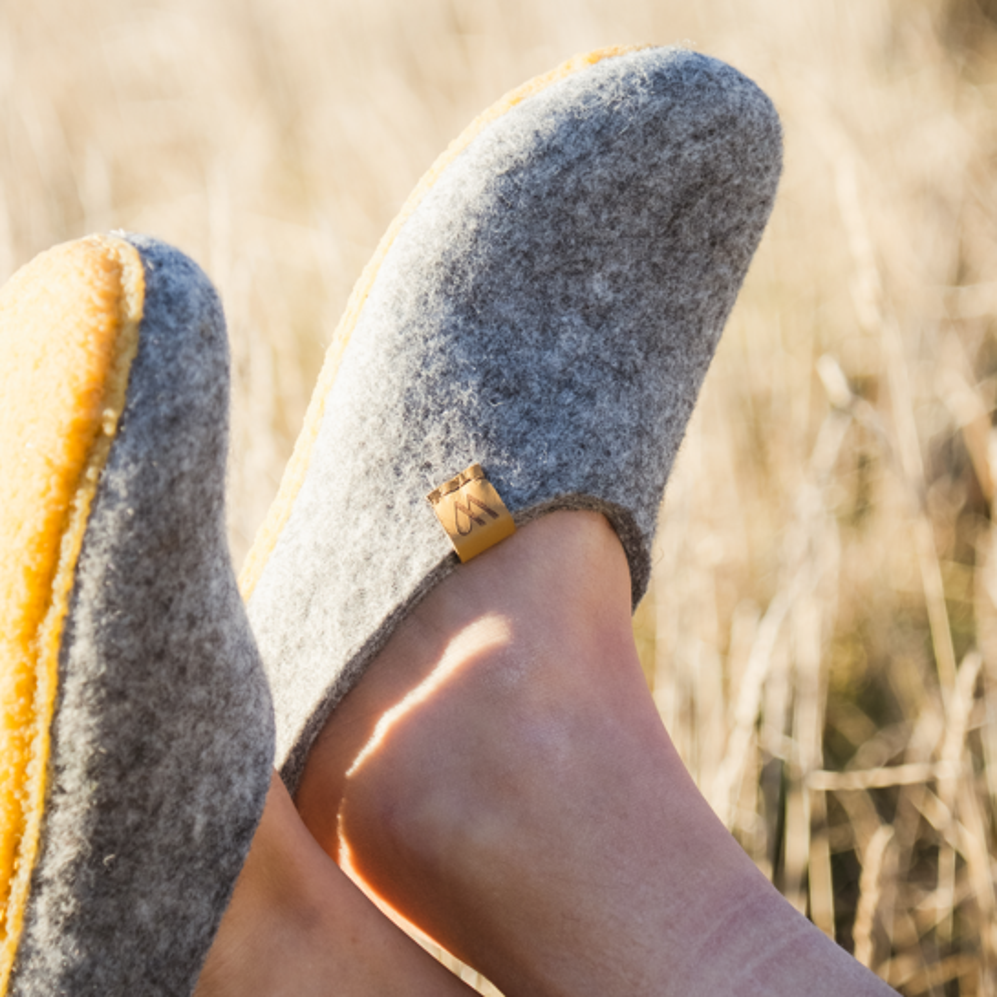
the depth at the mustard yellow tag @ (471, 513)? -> about 39.5 centimetres
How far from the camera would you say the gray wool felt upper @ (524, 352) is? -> about 41.3 centimetres
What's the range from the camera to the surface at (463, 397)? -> about 40.2 centimetres
